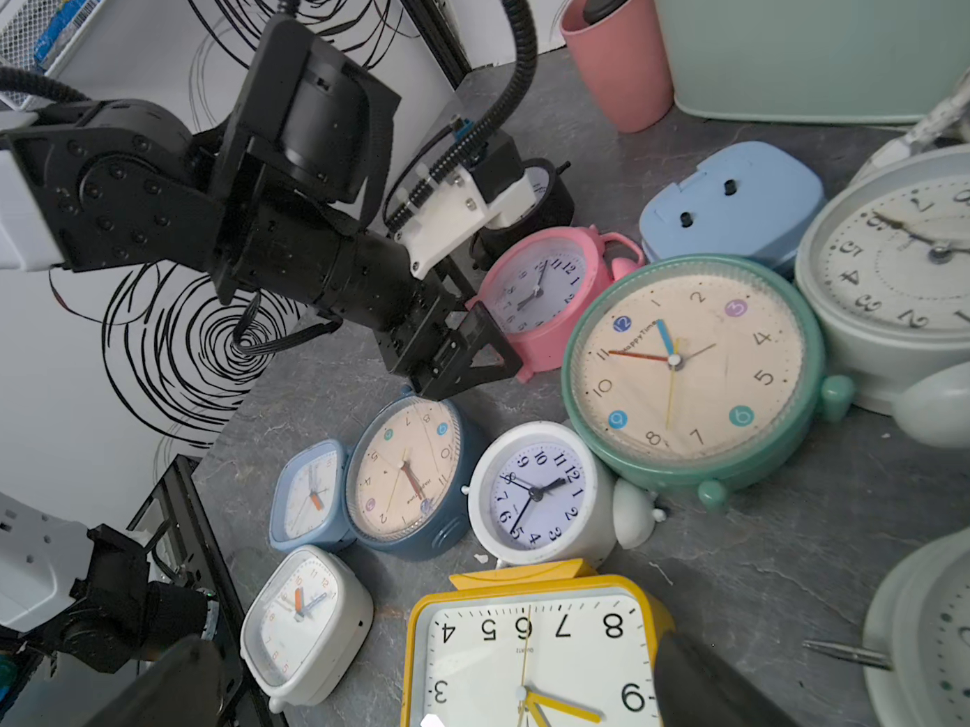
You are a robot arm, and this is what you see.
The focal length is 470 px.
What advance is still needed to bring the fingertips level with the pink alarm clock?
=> about 29.2 cm
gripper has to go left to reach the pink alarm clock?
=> no
